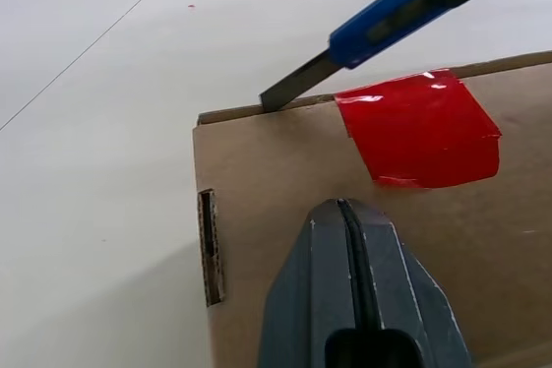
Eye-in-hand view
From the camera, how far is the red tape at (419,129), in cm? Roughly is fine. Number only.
13
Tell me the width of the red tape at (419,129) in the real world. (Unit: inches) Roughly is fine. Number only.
2
